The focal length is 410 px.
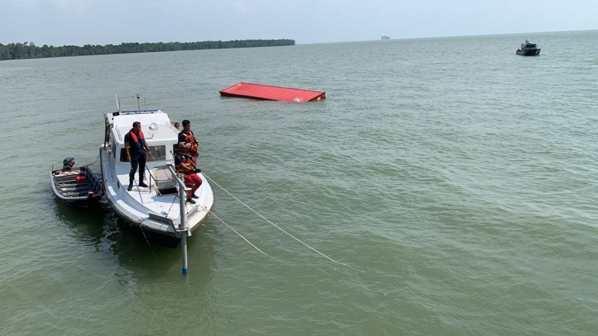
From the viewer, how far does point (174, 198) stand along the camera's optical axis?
1331 cm

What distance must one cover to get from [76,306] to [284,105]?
30061 millimetres

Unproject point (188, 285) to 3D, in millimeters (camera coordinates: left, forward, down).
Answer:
(3117, 11688, 3335)

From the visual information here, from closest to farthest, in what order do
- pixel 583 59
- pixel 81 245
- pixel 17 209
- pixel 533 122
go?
pixel 81 245
pixel 17 209
pixel 533 122
pixel 583 59

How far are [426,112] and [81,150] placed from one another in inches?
994

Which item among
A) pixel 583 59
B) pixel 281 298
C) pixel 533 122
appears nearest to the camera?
pixel 281 298

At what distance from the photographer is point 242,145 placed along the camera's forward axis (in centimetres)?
2578

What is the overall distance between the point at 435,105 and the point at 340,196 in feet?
73.4

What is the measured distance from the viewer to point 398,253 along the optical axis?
1307cm

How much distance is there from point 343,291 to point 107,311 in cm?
618

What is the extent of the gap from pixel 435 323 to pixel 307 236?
5.31m

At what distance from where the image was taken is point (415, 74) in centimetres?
6231

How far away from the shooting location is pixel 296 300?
36.1 feet

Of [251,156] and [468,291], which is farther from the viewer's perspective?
[251,156]

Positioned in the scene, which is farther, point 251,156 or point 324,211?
point 251,156

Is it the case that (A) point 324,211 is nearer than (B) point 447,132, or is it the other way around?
(A) point 324,211

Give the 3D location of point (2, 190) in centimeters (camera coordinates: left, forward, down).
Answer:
(1340, 1872, 104)

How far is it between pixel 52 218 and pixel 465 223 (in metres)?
15.5

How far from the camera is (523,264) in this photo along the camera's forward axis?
1234 cm

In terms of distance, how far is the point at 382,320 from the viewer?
33.8 feet

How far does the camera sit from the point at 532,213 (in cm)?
1516

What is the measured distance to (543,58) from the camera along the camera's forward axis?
7838 centimetres

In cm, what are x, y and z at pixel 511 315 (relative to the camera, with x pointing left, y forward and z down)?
(-530, 1032, 369)
